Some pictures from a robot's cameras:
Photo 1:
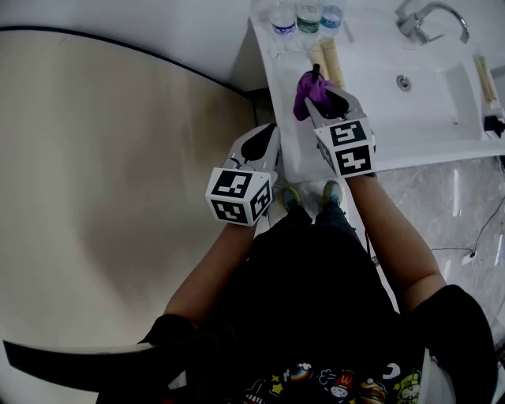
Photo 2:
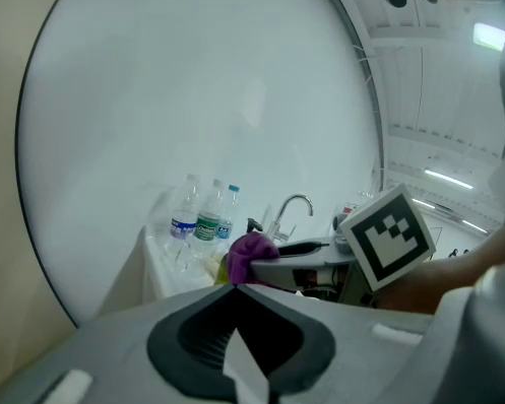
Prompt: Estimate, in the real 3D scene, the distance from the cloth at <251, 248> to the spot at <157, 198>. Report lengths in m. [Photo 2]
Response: 0.317

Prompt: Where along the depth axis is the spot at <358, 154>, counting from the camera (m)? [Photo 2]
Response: 1.536

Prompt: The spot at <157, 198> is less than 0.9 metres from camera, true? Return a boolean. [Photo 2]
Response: true

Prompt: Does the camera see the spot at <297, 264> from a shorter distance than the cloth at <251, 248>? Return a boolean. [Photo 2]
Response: true

